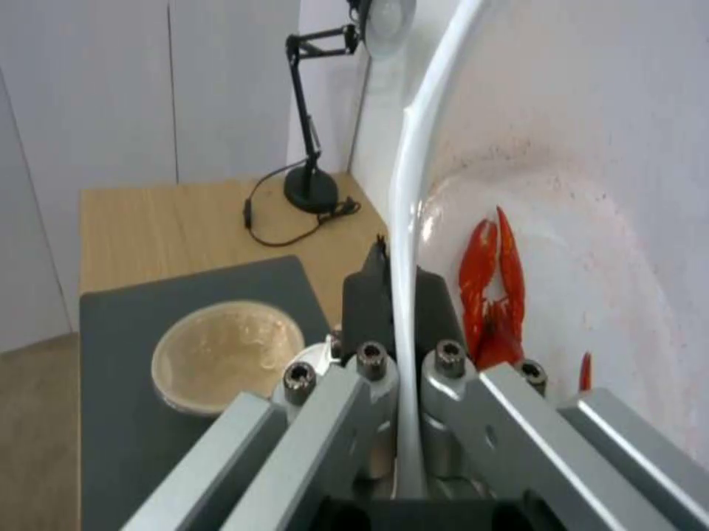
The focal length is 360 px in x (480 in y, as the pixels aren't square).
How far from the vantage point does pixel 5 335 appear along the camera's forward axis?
4.127 ft

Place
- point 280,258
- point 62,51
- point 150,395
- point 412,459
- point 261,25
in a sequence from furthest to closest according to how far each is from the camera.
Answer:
point 261,25, point 62,51, point 280,258, point 150,395, point 412,459

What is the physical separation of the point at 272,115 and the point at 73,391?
1.020 metres

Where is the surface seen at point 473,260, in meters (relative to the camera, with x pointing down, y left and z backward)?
(-0.002, -0.058, -0.177)

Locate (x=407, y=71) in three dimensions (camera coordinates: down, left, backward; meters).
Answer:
(-0.353, -0.124, -0.863)

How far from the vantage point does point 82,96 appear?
1.029 meters

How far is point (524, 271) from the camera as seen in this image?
0.600 feet

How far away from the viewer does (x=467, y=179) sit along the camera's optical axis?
171mm

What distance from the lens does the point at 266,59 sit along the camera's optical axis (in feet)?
3.990

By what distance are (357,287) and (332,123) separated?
102.5 cm

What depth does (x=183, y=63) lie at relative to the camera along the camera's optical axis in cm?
110.8

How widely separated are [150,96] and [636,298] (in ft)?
4.204

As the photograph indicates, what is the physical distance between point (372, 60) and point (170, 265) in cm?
64.8

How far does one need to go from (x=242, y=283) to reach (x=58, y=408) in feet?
3.231

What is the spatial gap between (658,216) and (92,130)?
4.425 ft

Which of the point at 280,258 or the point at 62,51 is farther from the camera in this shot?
the point at 62,51

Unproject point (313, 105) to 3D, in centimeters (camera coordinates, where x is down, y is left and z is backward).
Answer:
(-40.8, 14.4, -121.4)

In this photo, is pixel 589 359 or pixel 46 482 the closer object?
pixel 589 359

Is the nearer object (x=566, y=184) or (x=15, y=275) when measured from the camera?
(x=566, y=184)

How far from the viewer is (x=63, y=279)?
126.2 centimetres

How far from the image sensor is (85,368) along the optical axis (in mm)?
534

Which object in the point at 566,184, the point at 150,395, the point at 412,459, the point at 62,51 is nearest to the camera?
the point at 412,459

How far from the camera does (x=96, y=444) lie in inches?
18.82
